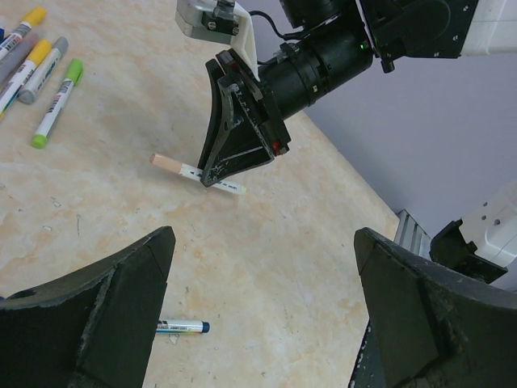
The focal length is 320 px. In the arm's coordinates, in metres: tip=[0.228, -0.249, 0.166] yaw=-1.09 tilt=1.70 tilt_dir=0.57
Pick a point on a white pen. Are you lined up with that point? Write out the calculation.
White pen: pixel (35, 16)
Spot straight below the gripper: (149, 349)
Offset right in the picture ≈ -0.238 m
Offset up in the picture ≈ 0.299 m
Picture right, in the arm's axes = (cos(yaw), sin(yaw)) = (cos(-1.09), sin(-1.09)) = (0.462, -0.887)
Picture up, in the arm's axes = (-sin(yaw), cos(yaw)) = (0.887, 0.462)
Move = offset right × picture right + offset up × picture up = -0.238 × (0.462, -0.887) + 0.299 × (0.887, 0.462) = (0.155, 0.349) m
Target = tip + move = (0.228, -0.249) + (0.155, 0.349) = (0.383, 0.100) m
Distance to move = √(0.155² + 0.349²) = 0.382 m
Lined up (within 0.02 m)? 0.382 ≥ 0.02, so no
